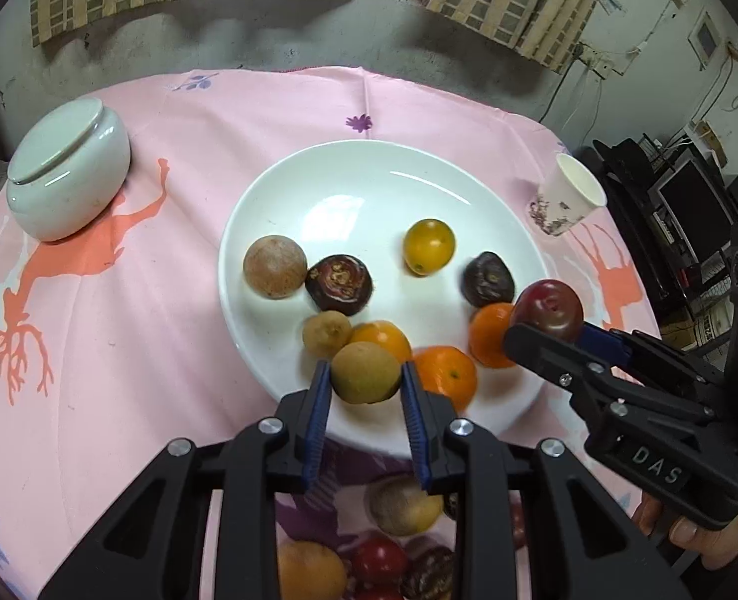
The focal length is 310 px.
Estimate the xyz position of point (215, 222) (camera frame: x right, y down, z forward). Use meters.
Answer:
(-0.116, -0.058, 0.205)

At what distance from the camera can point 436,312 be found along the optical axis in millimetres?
223

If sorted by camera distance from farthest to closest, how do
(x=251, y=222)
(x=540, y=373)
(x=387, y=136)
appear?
(x=387, y=136) > (x=251, y=222) > (x=540, y=373)

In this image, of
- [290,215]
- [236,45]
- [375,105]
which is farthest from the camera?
[236,45]

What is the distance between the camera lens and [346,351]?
115mm

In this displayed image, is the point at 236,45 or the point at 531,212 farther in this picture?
the point at 236,45

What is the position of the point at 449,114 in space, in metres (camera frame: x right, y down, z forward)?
(0.112, -0.255, 0.356)

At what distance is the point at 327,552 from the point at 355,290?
6.21 inches

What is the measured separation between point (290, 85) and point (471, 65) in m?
0.71

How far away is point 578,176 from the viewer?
264 mm

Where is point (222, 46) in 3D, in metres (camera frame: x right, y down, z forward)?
(-0.386, -0.670, 0.529)

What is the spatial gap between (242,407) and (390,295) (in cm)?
12.5

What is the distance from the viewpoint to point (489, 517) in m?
0.05

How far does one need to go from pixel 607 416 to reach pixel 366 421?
0.13 meters

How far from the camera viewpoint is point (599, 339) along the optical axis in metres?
0.13

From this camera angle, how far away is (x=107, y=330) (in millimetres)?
151

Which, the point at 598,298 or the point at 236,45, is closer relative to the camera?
the point at 598,298

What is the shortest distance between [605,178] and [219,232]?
1325 mm

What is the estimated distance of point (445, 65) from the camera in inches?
27.22

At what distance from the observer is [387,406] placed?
0.589 feet

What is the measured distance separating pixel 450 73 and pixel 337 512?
1.03 m

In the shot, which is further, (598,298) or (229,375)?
(598,298)

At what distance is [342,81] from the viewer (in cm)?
33.6
